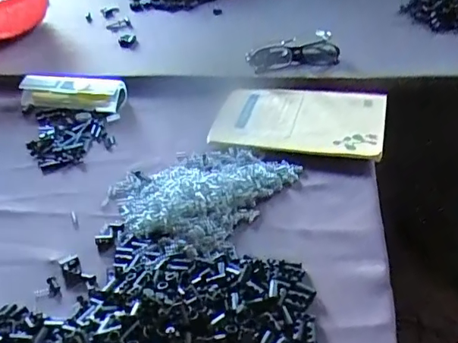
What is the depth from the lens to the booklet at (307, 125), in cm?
61.5
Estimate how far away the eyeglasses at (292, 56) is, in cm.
70.6
